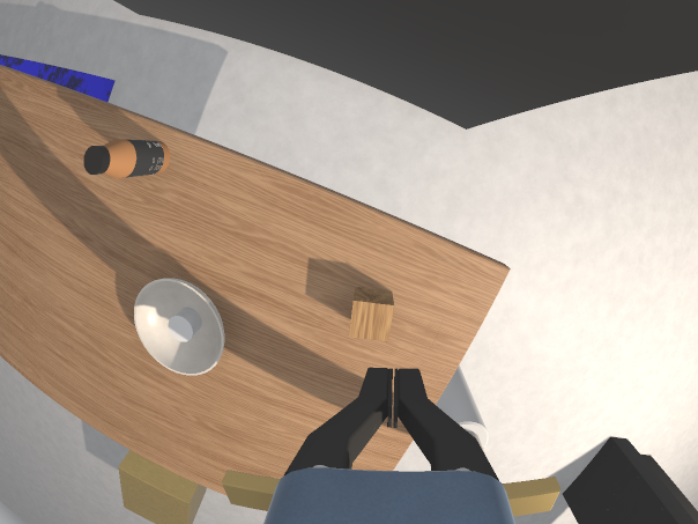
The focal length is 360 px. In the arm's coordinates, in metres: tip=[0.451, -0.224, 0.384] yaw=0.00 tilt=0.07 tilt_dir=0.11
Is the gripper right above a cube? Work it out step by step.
Cube: pixel (371, 314)
Going straight down, the gripper lands at: (378, 233)
Error right in the picture ~ -0.007 m
Error up in the picture ~ -0.084 m
Picture right, in the arm's axes = (cos(yaw), sin(yaw)) = (cos(0.00), sin(0.00)) = (1.000, 0.000)
Picture up, in the arm's axes = (-sin(yaw), cos(yaw)) = (0.000, 1.000)
Move = error right * picture right + error up * picture up = -0.007 * (1.000, 0.000) + (-0.084) * (0.000, 1.000) = (-0.007, -0.084) m
Goal = tip + move = (0.451, -0.224) + (-0.007, -0.084) = (0.444, -0.308) m
Length of the move = sqrt((-0.007)**2 + (-0.084)**2) = 0.084 m
Lined up (within 0.02 m)? 0.084 >= 0.02, so no
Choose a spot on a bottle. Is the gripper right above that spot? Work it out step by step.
Bottle: pixel (127, 159)
Going straight down, the gripper lands at: (378, 233)
Error right in the picture ~ -0.275 m
Error up in the picture ~ 0.102 m
Picture right, in the arm's axes = (cos(yaw), sin(yaw)) = (cos(0.00), sin(0.00)) = (1.000, 0.000)
Picture up, in the arm's axes = (-sin(yaw), cos(yaw)) = (0.000, 1.000)
Move = error right * picture right + error up * picture up = -0.275 * (1.000, 0.000) + 0.102 * (0.000, 1.000) = (-0.275, 0.102) m
Goal = tip + move = (0.451, -0.224) + (-0.275, 0.102) = (0.176, -0.122) m
Length of the move = sqrt((-0.275)**2 + 0.102**2) = 0.293 m
Lined up (within 0.02 m)? 0.293 >= 0.02, so no
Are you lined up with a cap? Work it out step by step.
Cap: pixel (185, 324)
Going straight down, the gripper lands at: (378, 233)
Error right in the picture ~ -0.256 m
Error up in the picture ~ -0.114 m
Picture right, in the arm's axes = (cos(yaw), sin(yaw)) = (cos(0.00), sin(0.00)) = (1.000, 0.000)
Picture up, in the arm's axes = (-sin(yaw), cos(yaw)) = (0.000, 1.000)
Move = error right * picture right + error up * picture up = -0.256 * (1.000, 0.000) + (-0.114) * (0.000, 1.000) = (-0.256, -0.114) m
Goal = tip + move = (0.451, -0.224) + (-0.256, -0.114) = (0.195, -0.338) m
Length of the move = sqrt((-0.256)**2 + (-0.114)**2) = 0.280 m
Lined up (within 0.02 m)? 0.280 >= 0.02, so no
